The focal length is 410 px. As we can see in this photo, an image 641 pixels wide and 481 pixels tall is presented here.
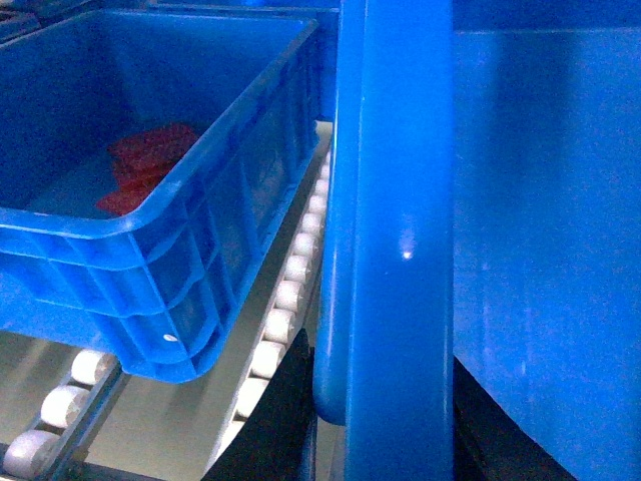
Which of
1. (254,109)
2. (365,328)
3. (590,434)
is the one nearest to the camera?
(365,328)

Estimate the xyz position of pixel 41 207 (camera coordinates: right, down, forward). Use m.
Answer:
(-0.347, -0.051, 0.485)

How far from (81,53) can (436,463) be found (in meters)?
0.649

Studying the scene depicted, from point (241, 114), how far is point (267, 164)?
0.297 feet

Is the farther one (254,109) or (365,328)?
(254,109)

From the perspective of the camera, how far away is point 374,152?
0.068 metres

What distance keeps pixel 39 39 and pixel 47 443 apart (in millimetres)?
450

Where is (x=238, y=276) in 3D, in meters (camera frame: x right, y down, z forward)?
(-0.083, 0.024, 0.370)

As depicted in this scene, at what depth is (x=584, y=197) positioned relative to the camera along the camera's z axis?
0.232 meters

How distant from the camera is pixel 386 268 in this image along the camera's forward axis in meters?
0.065

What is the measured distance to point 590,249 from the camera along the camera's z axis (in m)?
0.225

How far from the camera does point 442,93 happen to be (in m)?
0.069

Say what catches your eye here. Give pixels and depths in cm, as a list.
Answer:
- blue box [149, 200]: 22.5 cm

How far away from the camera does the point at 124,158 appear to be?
0.497 meters

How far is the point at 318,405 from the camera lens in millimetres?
77

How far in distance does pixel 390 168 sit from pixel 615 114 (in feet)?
0.826

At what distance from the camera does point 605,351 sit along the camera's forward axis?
20.9cm

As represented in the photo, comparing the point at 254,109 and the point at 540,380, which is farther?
the point at 254,109
